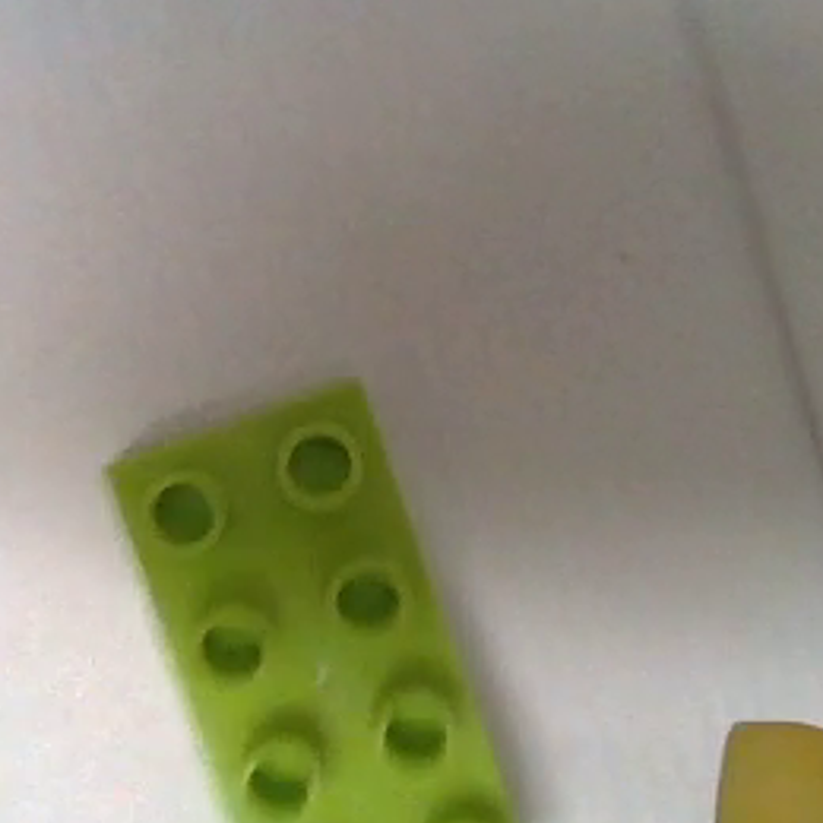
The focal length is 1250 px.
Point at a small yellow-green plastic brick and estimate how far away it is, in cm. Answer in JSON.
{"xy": [321, 672], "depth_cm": 14.3}
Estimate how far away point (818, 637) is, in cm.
15.6
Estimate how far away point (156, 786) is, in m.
0.154
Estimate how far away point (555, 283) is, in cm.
15.6
